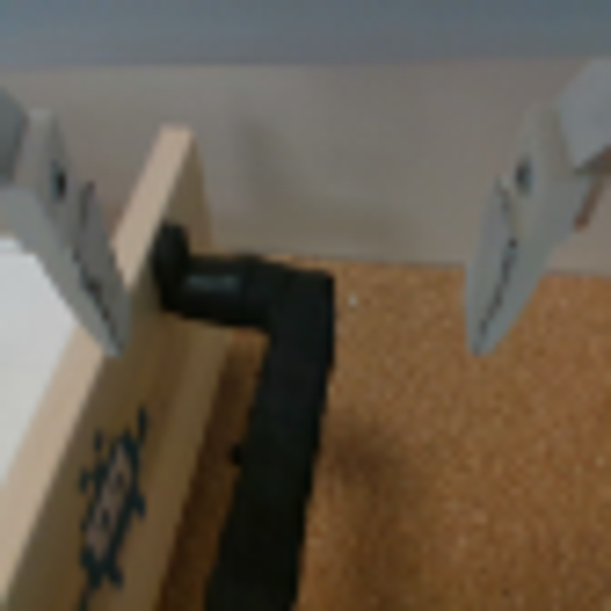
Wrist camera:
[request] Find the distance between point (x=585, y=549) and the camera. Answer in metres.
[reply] 0.402 meters
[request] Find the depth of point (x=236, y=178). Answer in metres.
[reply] 0.488 meters
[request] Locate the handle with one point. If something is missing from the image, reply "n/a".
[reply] (x=265, y=403)
